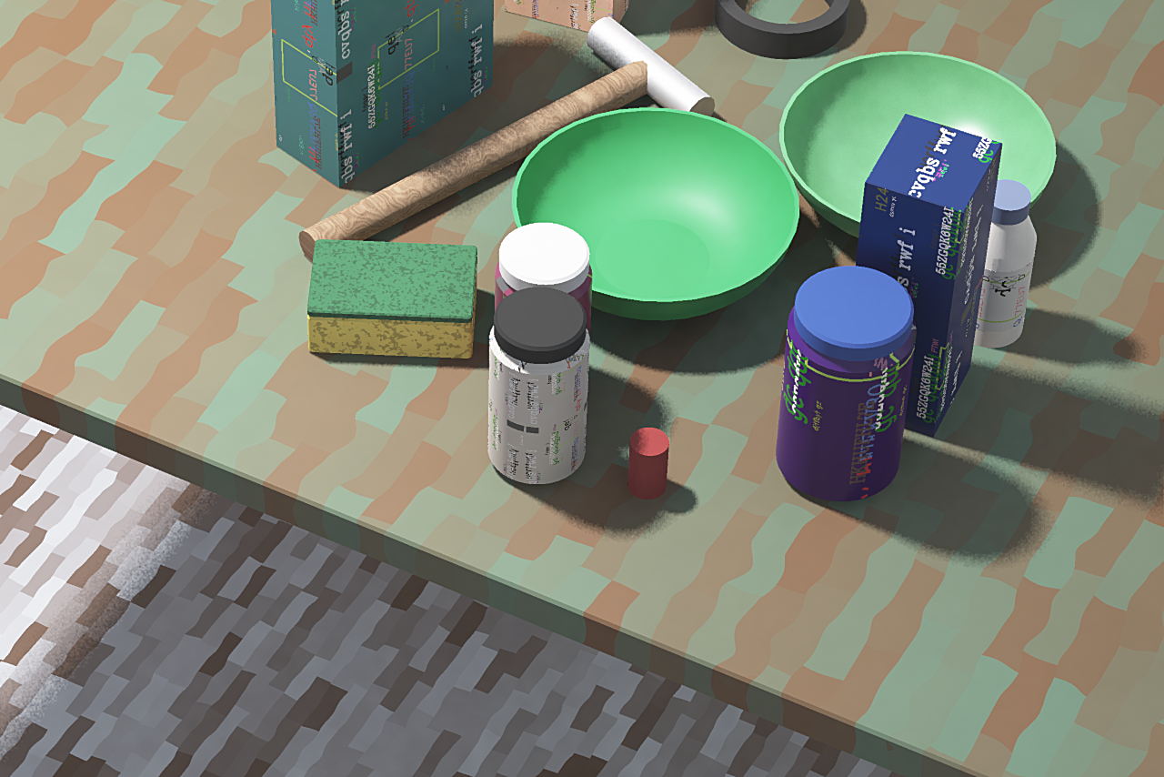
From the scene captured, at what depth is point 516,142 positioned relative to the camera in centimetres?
255.0

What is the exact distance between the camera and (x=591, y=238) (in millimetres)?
2508

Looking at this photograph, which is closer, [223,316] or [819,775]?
[223,316]

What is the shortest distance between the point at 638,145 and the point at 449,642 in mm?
727

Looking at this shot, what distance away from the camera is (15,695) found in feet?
10.11

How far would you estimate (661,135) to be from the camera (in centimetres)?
253.5

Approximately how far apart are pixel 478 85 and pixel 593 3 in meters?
0.11

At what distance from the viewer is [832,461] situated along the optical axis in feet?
7.60

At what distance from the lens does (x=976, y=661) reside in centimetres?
225.7

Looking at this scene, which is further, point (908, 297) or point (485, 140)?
point (485, 140)

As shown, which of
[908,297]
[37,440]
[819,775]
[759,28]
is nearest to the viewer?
[908,297]

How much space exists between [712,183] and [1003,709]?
478mm

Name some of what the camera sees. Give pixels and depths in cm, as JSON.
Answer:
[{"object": "cylinder", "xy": [647, 463], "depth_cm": 232.1}, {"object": "bottle", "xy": [1007, 267], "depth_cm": 240.0}]

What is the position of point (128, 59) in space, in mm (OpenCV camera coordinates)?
(-324, -235, 2634)

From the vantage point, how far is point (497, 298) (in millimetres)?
2344

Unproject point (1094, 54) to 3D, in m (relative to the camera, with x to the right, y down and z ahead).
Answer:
(0.371, -0.242, 2.669)

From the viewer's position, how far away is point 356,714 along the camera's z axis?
307.7 centimetres

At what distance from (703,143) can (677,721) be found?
709 mm
